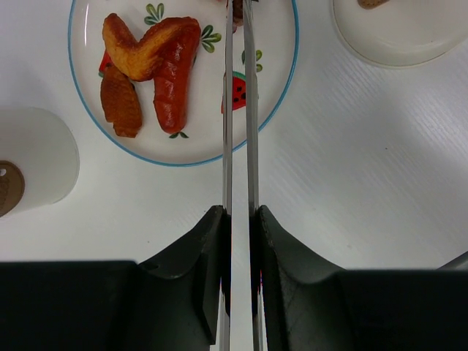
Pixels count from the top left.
quick one: does the plate at column 195, row 146 move right or left to get to the food at column 119, row 98? Left
Is the measured width of the food at column 119, row 98 below 1.3 cm? Write 1 for yes and 0 for no. 0
